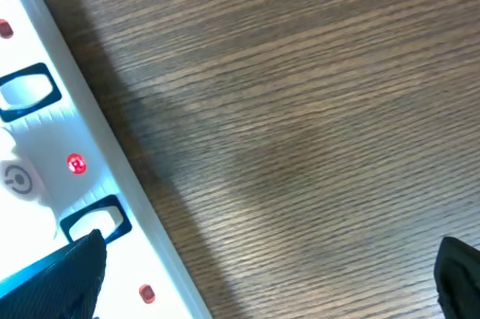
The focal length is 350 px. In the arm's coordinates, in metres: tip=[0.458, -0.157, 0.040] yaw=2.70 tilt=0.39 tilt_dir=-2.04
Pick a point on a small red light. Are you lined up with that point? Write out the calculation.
Small red light: at (148, 294)
Spot straight below the gripper: (269, 206)
Gap right in the image ≈ -0.045 m
Gap up in the image ≈ -0.028 m
Image right, in the arm's axes = (cos(yaw), sin(yaw)) = (cos(2.70), sin(2.70)) = (-0.904, 0.427)
Image up, in the arm's axes = (-sin(yaw), cos(yaw)) = (-0.427, -0.904)
Move = gap right * image right + gap up * image up = -0.045 * (-0.904, 0.427) + (-0.028) * (-0.427, -0.904) = (0.053, 0.006) m
Target = tip + move = (0.458, -0.157) + (0.053, 0.006) = (0.511, -0.151) m
Distance to move = sqrt(0.053^2 + 0.006^2) = 0.053 m
Lined up (within 0.02 m)? 0.053 >= 0.02, so no
